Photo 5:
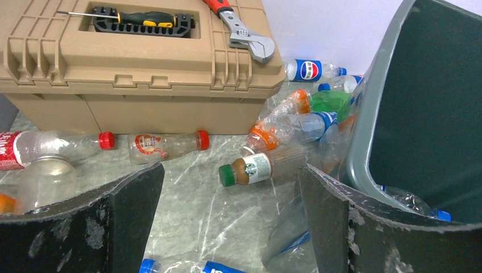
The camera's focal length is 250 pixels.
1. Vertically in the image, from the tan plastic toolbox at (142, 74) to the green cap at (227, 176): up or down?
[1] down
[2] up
1
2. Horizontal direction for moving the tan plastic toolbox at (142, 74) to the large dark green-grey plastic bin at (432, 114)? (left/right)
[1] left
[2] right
2
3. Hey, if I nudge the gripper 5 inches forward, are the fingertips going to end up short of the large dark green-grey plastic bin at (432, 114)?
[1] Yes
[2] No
1
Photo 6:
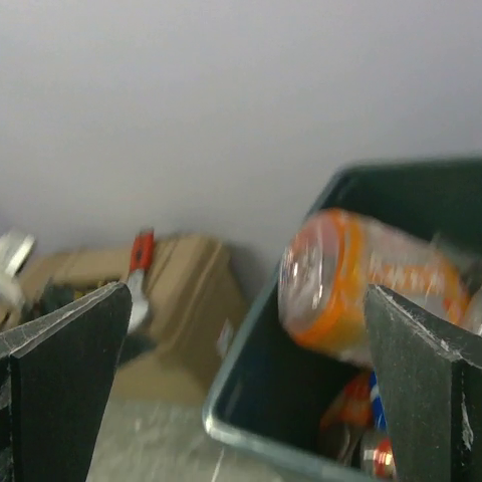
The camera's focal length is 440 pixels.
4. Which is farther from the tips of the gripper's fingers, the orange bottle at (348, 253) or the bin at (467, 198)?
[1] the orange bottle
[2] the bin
2
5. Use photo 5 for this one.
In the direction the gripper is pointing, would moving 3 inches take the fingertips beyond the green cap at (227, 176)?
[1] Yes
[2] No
2
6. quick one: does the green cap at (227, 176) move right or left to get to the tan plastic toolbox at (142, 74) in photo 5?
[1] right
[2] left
2
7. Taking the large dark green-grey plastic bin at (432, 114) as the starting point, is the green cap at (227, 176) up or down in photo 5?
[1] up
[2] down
2
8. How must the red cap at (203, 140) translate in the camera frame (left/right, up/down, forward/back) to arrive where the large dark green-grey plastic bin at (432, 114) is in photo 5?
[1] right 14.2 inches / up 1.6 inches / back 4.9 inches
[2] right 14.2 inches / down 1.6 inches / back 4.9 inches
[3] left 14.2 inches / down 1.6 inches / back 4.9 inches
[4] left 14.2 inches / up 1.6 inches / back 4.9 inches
1
